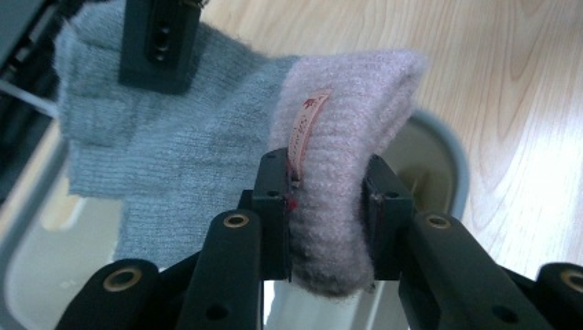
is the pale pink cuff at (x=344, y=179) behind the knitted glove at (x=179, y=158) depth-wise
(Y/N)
N
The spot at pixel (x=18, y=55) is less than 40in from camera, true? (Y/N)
N
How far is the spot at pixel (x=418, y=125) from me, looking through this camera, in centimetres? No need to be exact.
15cm, roughly.
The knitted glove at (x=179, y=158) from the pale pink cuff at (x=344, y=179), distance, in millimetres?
They're about 75mm apart.
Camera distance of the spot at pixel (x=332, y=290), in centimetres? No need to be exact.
Around 9cm.
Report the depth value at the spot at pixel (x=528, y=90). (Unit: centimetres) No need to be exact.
Around 21cm.
